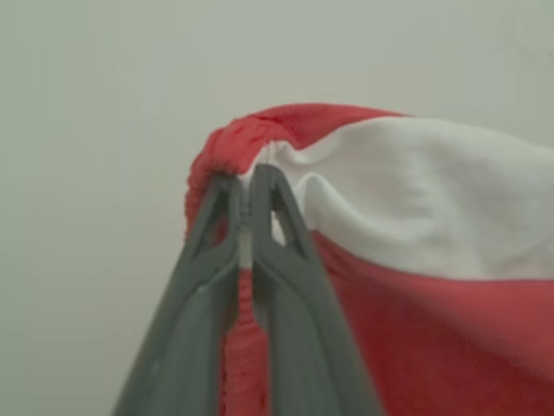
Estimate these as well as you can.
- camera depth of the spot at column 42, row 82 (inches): 11.9
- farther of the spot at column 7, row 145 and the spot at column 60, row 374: spot at column 60, row 374
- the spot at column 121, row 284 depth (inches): 14.2
